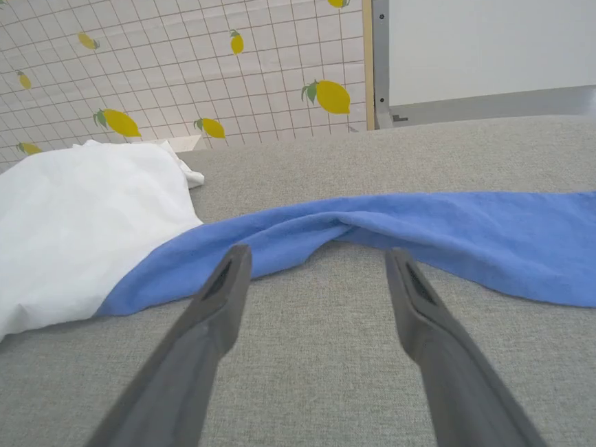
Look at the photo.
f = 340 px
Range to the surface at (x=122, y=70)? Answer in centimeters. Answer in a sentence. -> Relative to the camera, the surface at (x=122, y=70) sits at a depth of 84.9cm.
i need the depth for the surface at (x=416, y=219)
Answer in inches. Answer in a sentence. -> Seen from the camera, the surface at (x=416, y=219) lies at a depth of 9.8in.
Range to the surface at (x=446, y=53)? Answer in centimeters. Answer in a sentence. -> The camera is separated from the surface at (x=446, y=53) by 89.5cm.
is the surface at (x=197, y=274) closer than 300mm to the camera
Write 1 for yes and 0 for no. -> 1
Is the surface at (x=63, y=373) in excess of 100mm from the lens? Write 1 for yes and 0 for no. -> 1
